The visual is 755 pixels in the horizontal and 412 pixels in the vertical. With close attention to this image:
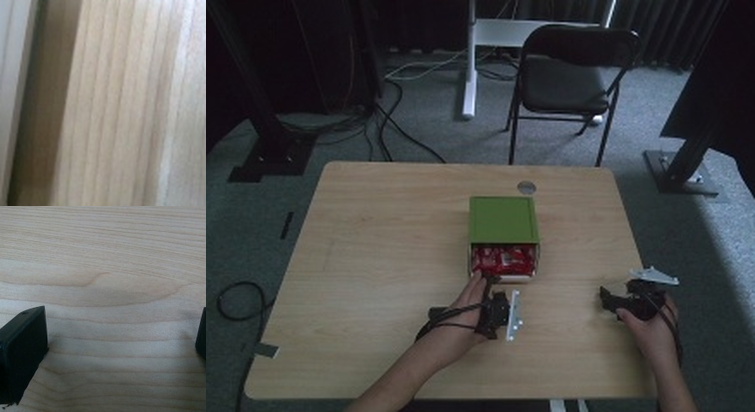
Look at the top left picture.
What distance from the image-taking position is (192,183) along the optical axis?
137 mm

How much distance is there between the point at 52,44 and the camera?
0.18 metres

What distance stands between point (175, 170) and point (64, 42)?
0.07 metres

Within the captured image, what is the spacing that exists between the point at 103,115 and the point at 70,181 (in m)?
0.03

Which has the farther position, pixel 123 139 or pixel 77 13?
pixel 77 13

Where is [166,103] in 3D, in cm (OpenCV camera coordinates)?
(2.2, 0.0, 14.6)

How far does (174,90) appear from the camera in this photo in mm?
145

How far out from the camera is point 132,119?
153mm

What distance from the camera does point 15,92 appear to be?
0.12 metres

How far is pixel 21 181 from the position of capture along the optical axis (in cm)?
18.1

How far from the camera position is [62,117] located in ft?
0.56

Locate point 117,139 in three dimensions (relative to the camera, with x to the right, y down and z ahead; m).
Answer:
(0.005, 0.014, 0.155)

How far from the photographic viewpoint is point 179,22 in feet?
0.48

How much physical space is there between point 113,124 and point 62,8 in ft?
0.20

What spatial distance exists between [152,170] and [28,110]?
0.07 m

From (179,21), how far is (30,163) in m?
0.09

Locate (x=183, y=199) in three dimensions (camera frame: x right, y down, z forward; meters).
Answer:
(0.027, 0.033, 0.137)

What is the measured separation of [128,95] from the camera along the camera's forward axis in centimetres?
15.5
